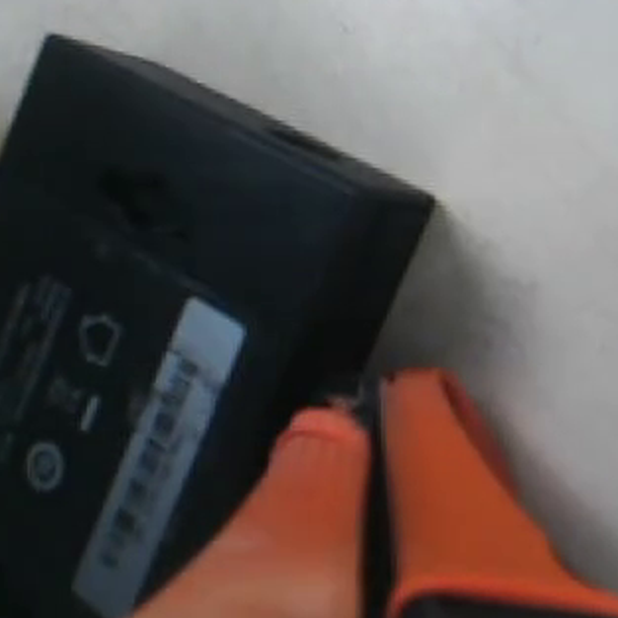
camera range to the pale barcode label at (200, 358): 10.2 cm
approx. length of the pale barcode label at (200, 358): 3.5 cm
